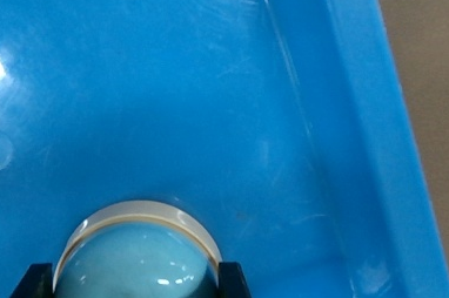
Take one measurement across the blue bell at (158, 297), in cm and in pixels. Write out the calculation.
Actual size ≈ 5.2 cm
Edges: (54, 297), (216, 297)
Apparent size = 216 - 54 = 162 px
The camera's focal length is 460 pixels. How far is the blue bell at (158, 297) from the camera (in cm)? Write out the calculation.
Distance from the camera = focal length × actual size / apparent size = 460 × 5.2 / 162 = 14.8 cm
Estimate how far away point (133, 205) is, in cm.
16.5
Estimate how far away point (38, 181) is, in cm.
17.4
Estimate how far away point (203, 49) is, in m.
0.16
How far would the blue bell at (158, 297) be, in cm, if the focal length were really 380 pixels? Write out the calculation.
Distance from the camera = focal length × actual size / apparent size = 380 × 5.2 / 162 = 12.2 cm
